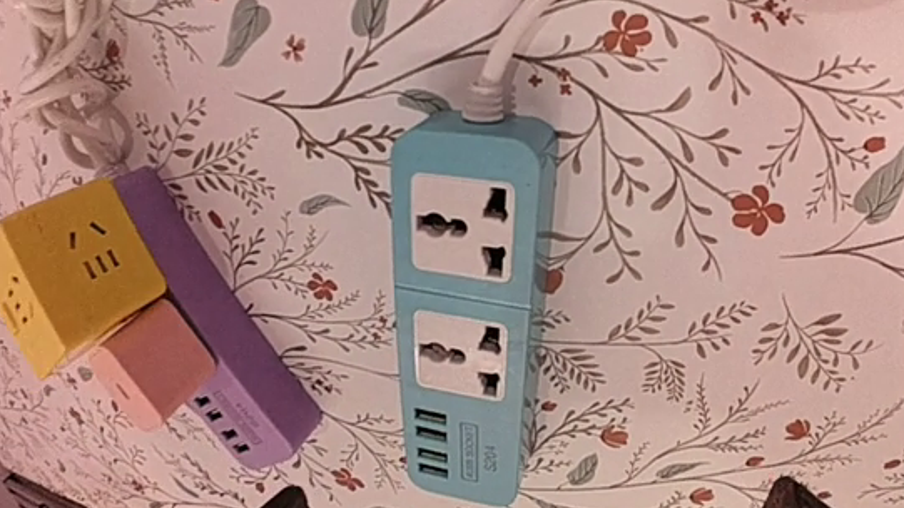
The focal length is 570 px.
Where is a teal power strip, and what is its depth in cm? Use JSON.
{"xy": [470, 184], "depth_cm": 17.5}
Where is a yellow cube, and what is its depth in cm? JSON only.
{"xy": [77, 271], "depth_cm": 17.4}
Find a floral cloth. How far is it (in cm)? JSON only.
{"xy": [804, 264], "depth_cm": 19.3}
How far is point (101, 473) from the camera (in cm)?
37.5
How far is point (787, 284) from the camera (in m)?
0.197
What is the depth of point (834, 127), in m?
0.174
